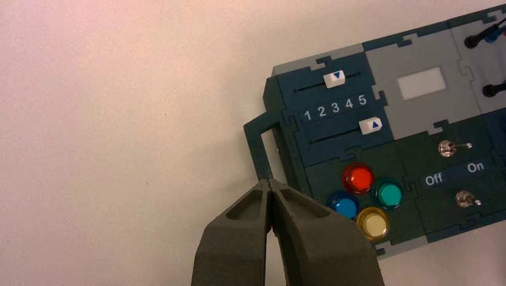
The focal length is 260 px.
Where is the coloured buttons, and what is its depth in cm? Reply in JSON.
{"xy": [360, 179], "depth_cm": 25.2}
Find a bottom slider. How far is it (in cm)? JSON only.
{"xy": [371, 126], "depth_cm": 25.1}
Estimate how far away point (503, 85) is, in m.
0.265
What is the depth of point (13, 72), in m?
0.350
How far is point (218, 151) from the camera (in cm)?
34.7
